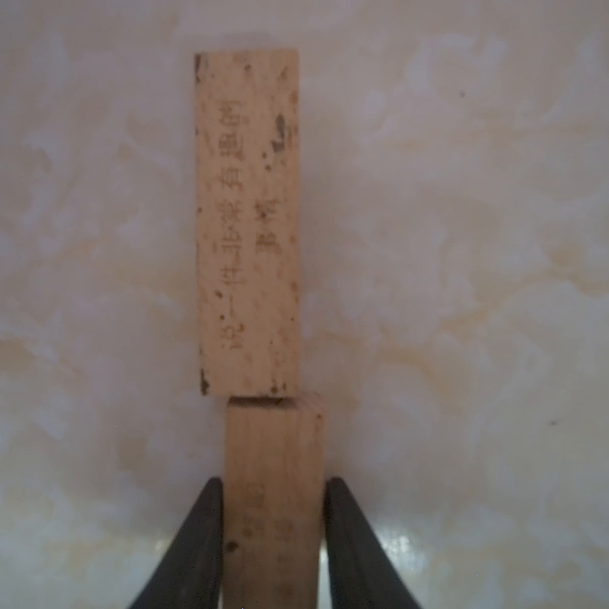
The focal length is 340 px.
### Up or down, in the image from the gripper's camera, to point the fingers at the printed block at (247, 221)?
Up

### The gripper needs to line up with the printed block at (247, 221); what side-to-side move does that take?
0.6 cm left

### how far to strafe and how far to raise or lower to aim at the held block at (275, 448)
0.0 cm left / 2.3 cm up

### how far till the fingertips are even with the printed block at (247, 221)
1.3 cm

